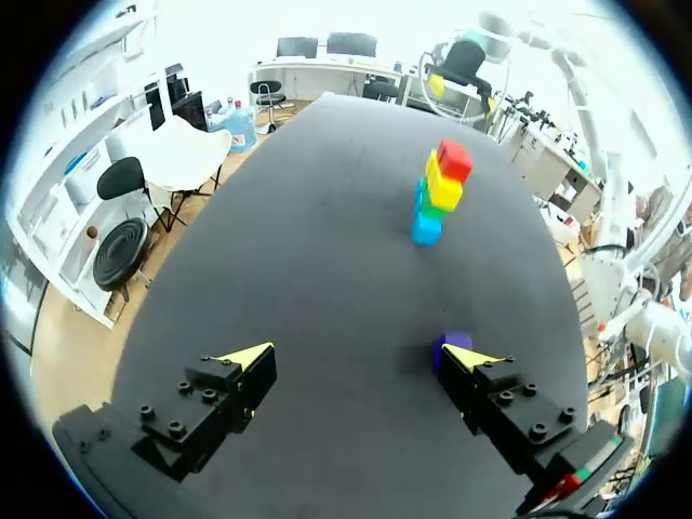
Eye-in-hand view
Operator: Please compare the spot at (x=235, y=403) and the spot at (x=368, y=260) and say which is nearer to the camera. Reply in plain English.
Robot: Looking at the spot at (x=235, y=403) and the spot at (x=368, y=260), the camera sits closer to the spot at (x=235, y=403).
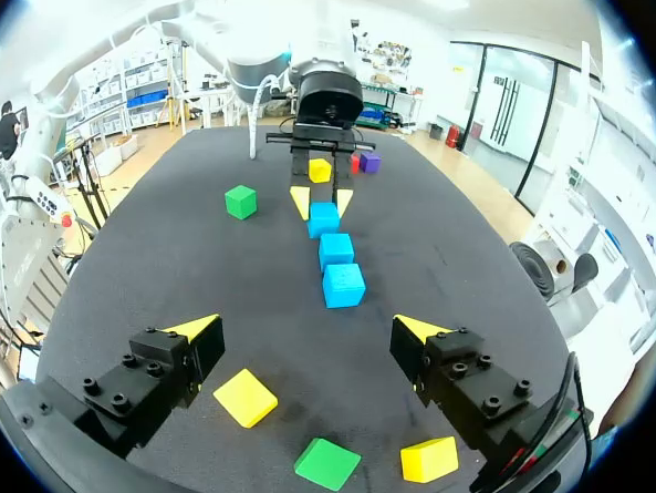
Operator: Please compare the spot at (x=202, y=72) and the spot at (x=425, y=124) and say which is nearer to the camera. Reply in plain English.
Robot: Looking at the spot at (x=202, y=72) and the spot at (x=425, y=124), the camera sits closer to the spot at (x=202, y=72).
